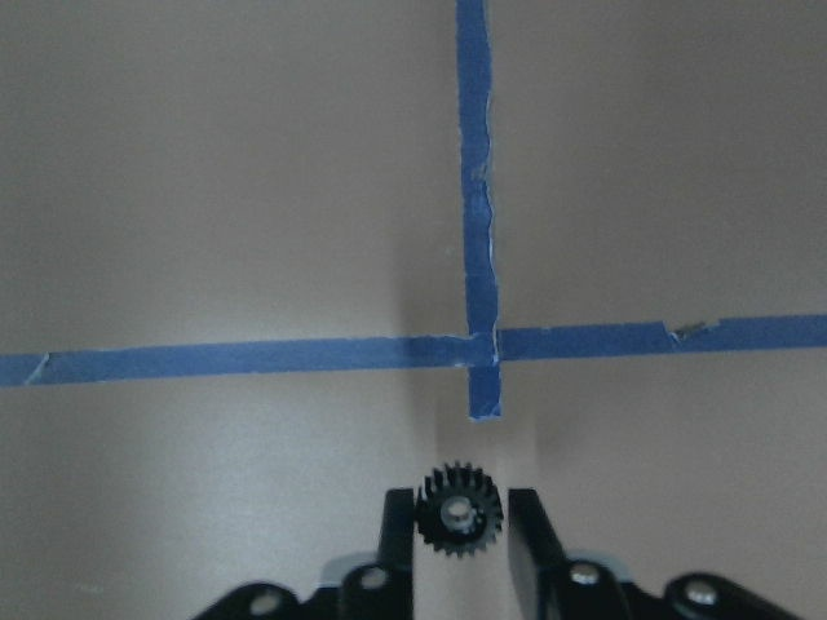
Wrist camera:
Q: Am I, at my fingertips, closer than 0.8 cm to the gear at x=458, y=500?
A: Nope
